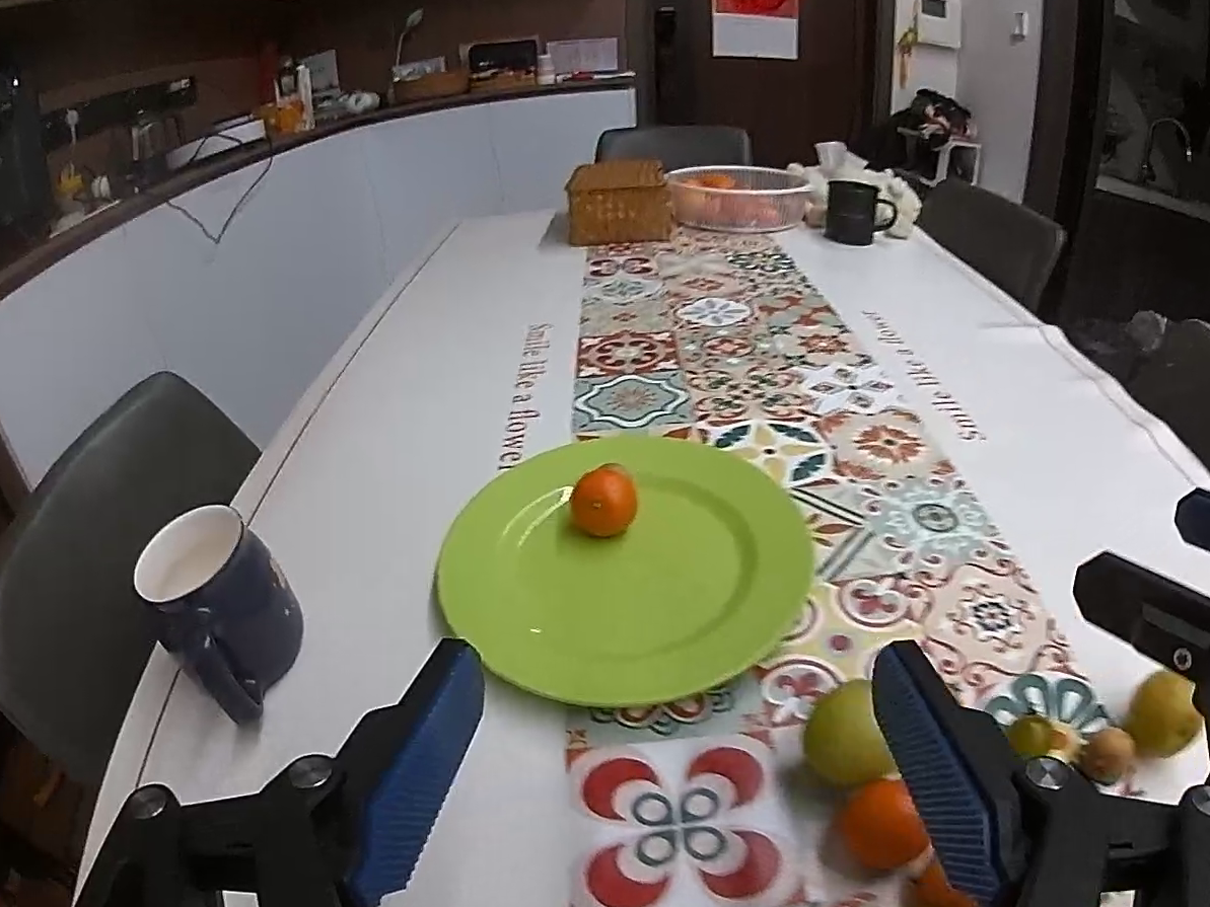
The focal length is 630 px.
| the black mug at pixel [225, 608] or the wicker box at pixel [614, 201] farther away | The wicker box |
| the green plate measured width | 0.21m |
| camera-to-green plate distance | 0.33m |
